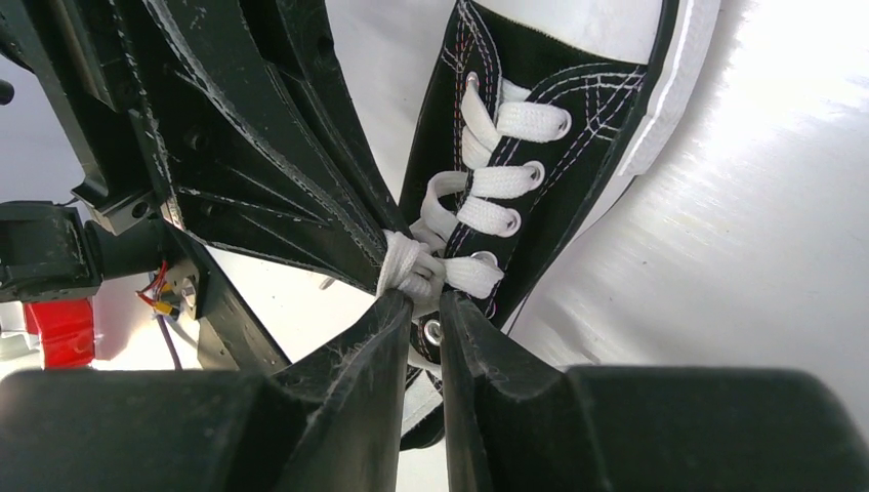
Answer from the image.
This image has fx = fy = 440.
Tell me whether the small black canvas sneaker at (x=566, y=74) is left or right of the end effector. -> Right
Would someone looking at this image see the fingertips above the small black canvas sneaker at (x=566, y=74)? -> No
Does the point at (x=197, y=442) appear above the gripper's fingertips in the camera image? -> No
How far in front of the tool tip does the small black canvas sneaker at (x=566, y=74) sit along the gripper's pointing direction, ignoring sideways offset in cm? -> 3.2 centimeters
